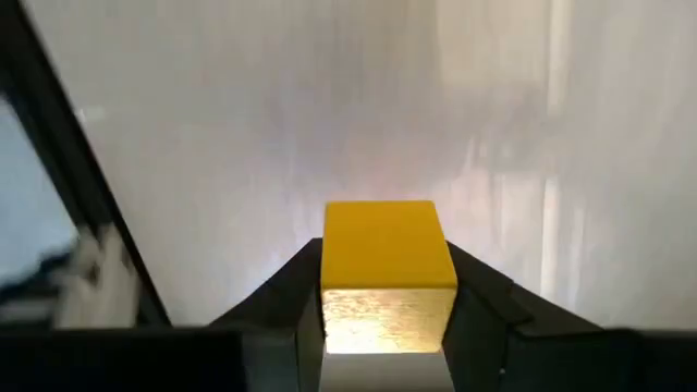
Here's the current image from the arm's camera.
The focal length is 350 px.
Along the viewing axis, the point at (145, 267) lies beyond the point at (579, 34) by 2.4 in.
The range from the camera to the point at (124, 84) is 5.2 in.
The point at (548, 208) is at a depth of 5.2 in.
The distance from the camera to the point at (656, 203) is 4.9 in.
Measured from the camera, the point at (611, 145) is 4.7 in away.
